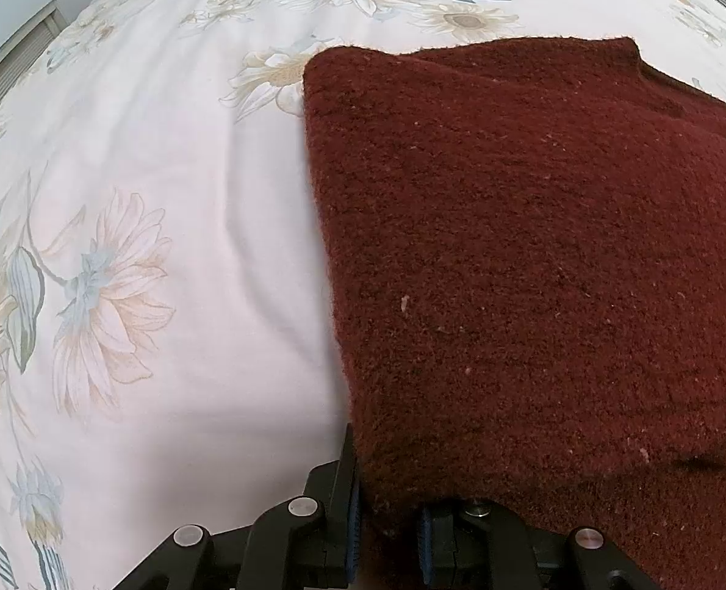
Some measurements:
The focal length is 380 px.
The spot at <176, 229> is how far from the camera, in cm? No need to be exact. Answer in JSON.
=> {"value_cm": 14}
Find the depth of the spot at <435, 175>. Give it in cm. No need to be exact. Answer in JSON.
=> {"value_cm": 12}
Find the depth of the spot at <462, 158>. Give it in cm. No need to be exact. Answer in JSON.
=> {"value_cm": 12}
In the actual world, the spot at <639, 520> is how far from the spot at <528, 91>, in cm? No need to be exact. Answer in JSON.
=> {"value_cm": 18}
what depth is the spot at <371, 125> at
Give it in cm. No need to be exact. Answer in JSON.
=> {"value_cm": 13}
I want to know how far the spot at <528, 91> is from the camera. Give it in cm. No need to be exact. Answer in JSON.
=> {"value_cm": 14}
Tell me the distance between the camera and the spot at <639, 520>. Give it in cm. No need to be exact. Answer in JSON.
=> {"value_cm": 8}
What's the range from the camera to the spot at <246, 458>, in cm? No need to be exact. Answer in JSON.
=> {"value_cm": 11}
